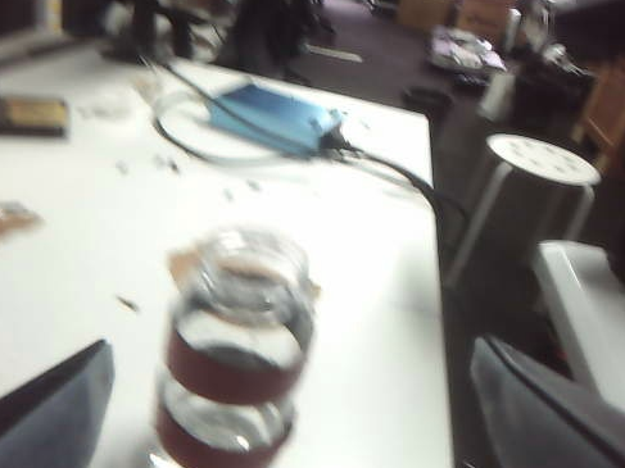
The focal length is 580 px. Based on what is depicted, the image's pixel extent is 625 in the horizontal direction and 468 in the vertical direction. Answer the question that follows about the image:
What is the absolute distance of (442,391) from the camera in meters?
0.403

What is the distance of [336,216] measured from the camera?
56.5cm

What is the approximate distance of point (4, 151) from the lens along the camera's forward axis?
531 millimetres

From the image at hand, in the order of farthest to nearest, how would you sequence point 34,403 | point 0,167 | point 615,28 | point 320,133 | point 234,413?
point 320,133
point 0,167
point 615,28
point 234,413
point 34,403

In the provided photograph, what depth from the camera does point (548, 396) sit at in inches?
3.41

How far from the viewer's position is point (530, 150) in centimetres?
214.9

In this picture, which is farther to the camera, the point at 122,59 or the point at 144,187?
the point at 122,59

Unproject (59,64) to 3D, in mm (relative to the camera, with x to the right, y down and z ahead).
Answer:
(-339, -227, 765)

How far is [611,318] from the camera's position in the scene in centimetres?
50.4

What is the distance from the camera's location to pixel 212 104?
27.24 inches

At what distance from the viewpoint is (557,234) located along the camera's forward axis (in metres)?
2.232

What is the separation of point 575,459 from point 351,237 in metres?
0.459

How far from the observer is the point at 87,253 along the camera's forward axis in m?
0.433

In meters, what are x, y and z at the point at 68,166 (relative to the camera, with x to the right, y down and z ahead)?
(-0.226, -0.063, 0.531)

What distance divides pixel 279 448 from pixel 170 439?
0.050 metres

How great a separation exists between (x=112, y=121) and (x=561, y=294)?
0.487 m

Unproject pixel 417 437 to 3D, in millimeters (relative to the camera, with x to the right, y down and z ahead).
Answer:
(64, 124, 365)

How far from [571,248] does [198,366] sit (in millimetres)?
474

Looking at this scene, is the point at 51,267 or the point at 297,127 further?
the point at 297,127

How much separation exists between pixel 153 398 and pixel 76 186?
0.242 meters

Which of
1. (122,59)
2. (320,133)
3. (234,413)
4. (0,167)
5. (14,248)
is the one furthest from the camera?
(122,59)

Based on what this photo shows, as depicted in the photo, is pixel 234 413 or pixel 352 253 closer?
pixel 234 413

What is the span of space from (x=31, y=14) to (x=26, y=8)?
0.061ft
